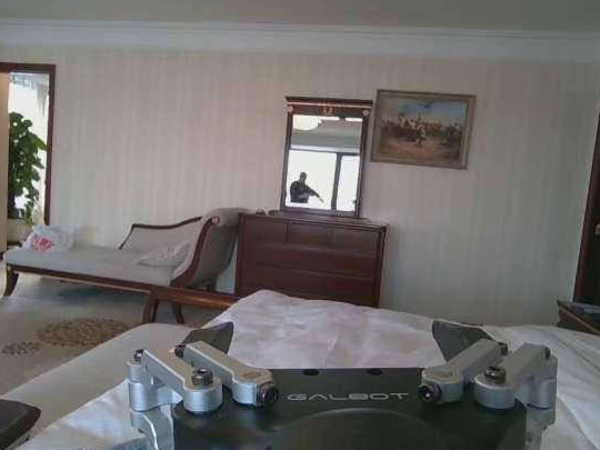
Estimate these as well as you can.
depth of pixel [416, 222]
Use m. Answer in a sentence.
The z-distance from the camera to pixel [416, 222] is 3.720 m.
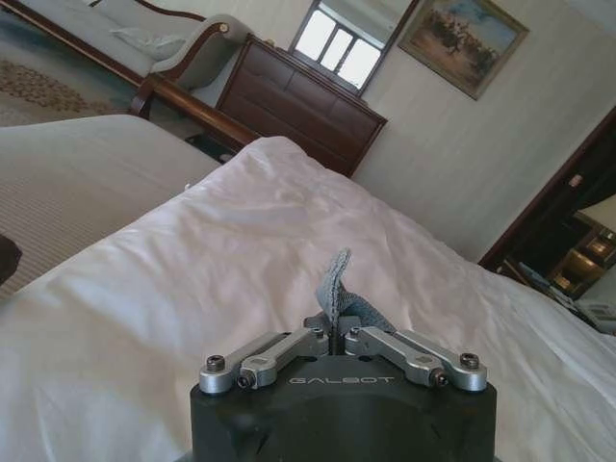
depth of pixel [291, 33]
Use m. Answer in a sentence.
The z-distance from the camera to pixel [291, 33] is 3.036 m.
